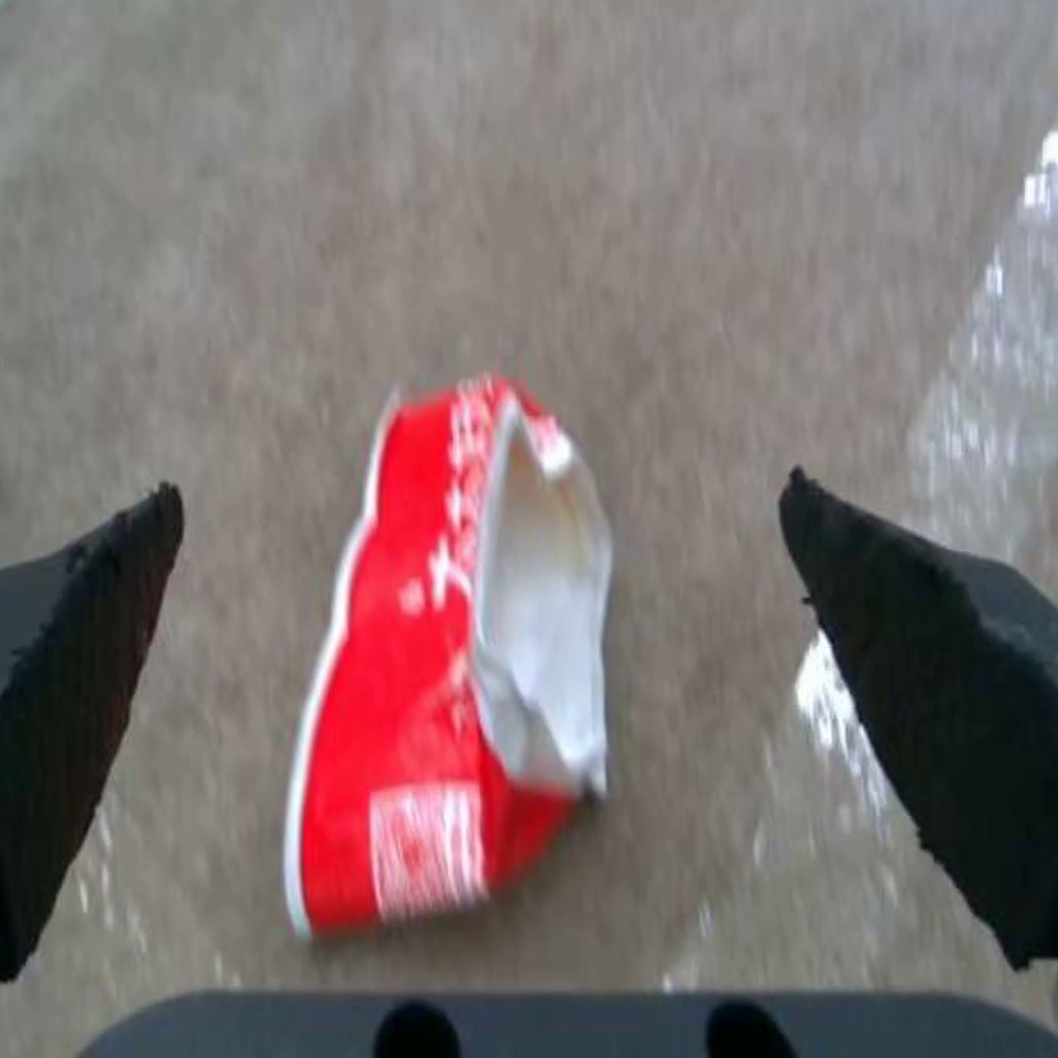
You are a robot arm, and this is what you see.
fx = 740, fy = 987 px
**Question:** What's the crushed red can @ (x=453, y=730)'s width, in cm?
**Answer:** approximately 9.8 centimetres

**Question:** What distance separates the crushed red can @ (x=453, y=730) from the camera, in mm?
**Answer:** approximately 224 millimetres

